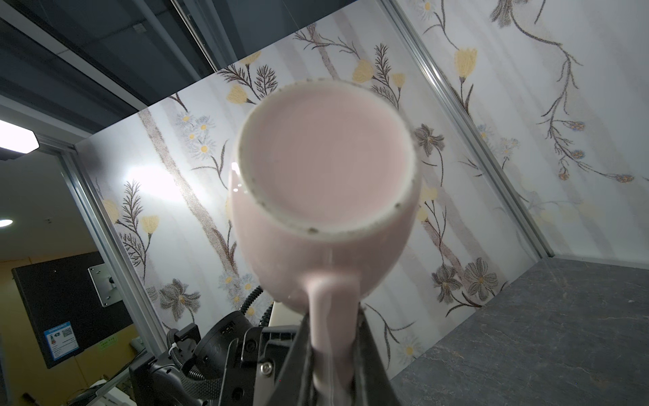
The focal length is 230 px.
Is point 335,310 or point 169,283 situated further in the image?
point 169,283

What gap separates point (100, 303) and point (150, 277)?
0.170 metres

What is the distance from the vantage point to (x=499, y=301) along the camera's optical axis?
0.606 metres

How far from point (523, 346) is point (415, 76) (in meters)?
0.713

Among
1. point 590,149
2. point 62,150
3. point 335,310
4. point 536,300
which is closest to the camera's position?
point 335,310

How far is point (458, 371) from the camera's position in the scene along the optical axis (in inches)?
19.50

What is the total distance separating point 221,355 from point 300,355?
19.9 centimetres

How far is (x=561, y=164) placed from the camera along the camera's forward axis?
55.3cm

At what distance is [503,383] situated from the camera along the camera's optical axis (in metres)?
0.421

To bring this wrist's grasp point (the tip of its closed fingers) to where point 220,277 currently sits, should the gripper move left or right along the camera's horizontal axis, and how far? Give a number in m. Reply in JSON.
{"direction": "left", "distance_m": 0.307}

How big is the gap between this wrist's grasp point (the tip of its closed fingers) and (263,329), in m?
0.090

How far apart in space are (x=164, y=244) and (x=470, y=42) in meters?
0.961

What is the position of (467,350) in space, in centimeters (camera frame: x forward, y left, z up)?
(52.8, -30.9, -33.5)

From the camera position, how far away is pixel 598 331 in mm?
407

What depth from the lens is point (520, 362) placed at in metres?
0.438

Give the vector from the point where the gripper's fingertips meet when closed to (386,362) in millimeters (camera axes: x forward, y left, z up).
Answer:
(538, -148, -383)

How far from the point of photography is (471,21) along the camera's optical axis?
579mm

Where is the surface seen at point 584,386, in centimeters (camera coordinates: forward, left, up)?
(35.0, -38.4, -27.6)

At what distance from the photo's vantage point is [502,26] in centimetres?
52.4

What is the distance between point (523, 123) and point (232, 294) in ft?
2.854

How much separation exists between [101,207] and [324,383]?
2.697 ft

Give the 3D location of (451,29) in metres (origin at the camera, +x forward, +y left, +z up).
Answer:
(0.632, -0.325, 0.426)

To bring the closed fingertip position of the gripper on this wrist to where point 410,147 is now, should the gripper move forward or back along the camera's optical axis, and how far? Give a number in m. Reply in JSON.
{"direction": "back", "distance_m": 0.030}

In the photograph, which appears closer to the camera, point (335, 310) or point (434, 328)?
point (335, 310)

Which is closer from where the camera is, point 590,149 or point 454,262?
point 590,149

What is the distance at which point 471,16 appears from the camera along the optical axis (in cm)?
57.0

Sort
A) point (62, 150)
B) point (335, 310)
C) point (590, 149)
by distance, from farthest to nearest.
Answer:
point (62, 150)
point (590, 149)
point (335, 310)
